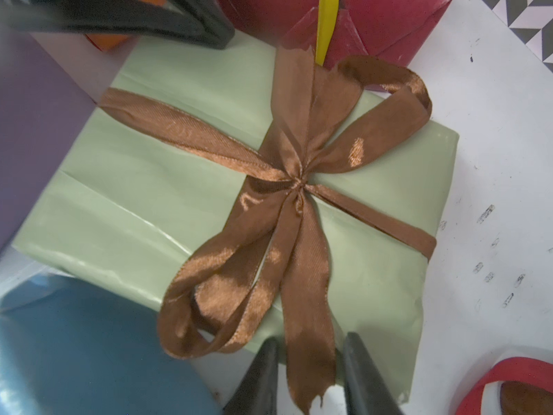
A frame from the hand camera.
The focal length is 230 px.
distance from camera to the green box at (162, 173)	4.4 in.
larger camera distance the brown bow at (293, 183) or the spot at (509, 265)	The spot at (509, 265).
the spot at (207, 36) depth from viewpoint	4.7 in.
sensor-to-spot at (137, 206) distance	4.2 in.
